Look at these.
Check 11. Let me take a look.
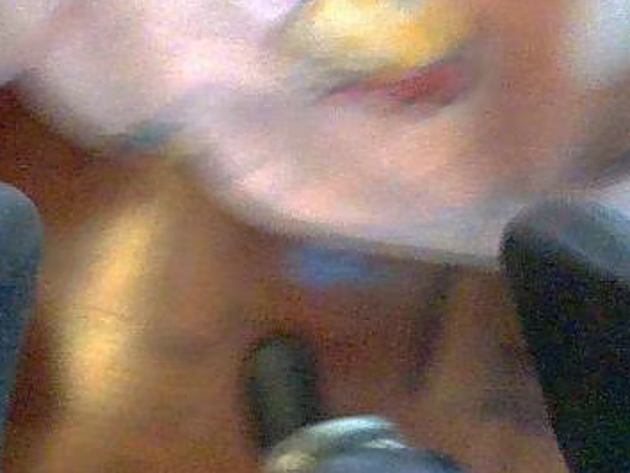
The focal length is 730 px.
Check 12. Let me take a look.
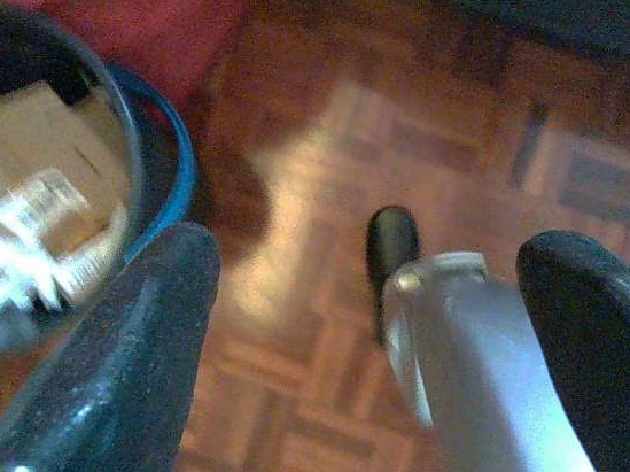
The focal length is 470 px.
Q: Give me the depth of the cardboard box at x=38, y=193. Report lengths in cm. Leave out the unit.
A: 50.6
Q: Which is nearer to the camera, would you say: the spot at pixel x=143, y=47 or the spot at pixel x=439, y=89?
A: spot at pixel x=143, y=47
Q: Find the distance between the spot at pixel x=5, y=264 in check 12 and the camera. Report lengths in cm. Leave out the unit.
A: 49.1
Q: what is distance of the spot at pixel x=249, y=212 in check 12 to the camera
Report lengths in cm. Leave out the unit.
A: 64.7
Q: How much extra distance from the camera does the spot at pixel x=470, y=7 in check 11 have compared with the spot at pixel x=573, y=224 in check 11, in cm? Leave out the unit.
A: 14.0
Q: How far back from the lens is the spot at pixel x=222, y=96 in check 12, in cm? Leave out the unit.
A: 63.7
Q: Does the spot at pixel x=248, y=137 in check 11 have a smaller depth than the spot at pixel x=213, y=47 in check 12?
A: Yes
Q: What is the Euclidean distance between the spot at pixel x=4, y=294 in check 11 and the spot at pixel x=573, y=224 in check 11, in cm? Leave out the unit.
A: 7.0
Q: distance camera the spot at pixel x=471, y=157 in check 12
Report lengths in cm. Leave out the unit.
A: 62.2
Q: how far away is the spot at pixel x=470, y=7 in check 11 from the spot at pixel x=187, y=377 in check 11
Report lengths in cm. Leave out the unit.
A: 48.5
